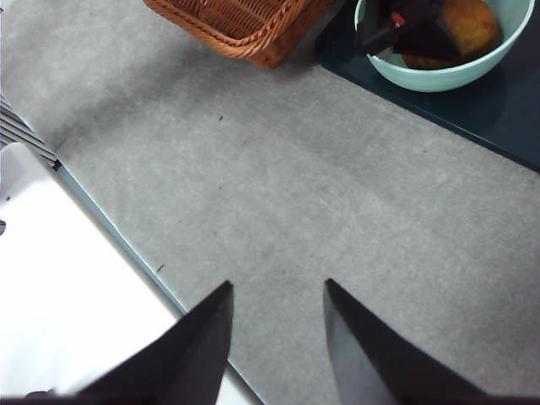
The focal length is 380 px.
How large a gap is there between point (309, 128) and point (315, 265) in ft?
0.409

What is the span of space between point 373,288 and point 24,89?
519mm

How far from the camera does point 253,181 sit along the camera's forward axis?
34.4cm

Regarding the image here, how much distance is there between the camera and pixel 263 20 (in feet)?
1.300

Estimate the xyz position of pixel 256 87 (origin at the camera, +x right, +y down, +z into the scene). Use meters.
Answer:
(-0.021, -0.114, 0.381)

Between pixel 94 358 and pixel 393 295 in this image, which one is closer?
pixel 393 295

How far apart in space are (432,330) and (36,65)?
576mm

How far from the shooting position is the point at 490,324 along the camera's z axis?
248mm

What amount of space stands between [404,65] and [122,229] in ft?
0.976

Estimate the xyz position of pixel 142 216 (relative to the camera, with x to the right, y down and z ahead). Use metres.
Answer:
(-0.132, 0.015, 0.373)

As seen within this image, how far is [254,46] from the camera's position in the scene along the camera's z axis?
0.322 meters

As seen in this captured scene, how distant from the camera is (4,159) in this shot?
1.553ft

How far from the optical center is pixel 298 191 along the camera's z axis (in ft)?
1.071

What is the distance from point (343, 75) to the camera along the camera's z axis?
349mm

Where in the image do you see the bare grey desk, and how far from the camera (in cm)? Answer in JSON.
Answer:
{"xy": [337, 194], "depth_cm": 31.3}

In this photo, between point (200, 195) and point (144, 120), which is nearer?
point (200, 195)

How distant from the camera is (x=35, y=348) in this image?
1.184 ft

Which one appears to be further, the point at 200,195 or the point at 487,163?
the point at 200,195
